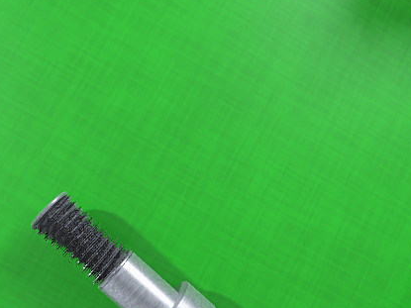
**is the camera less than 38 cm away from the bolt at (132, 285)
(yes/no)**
yes

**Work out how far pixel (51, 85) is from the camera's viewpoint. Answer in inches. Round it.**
about 7 in

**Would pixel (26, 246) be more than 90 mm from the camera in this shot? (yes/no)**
yes

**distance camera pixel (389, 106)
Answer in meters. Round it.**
about 0.21 m

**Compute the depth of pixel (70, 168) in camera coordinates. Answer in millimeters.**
about 182 mm

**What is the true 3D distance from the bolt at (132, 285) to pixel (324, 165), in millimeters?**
about 105 mm

